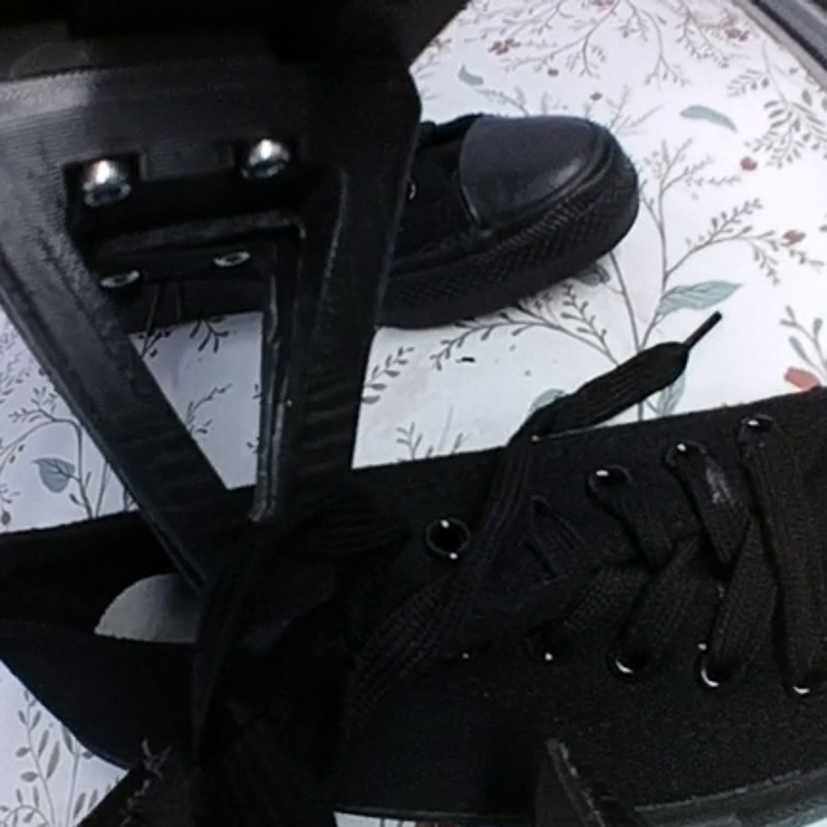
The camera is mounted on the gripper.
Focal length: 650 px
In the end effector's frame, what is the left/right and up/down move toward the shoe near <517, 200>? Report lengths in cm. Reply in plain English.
To line the gripper up with the shoe near <517, 200> in its own frame, it should move 4.5 cm to the right and 7.7 cm up.
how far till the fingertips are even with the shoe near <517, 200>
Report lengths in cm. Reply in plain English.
Depth-wise, along the approach, the shoe near <517, 200> lies in front of the fingers by 13.0 cm.
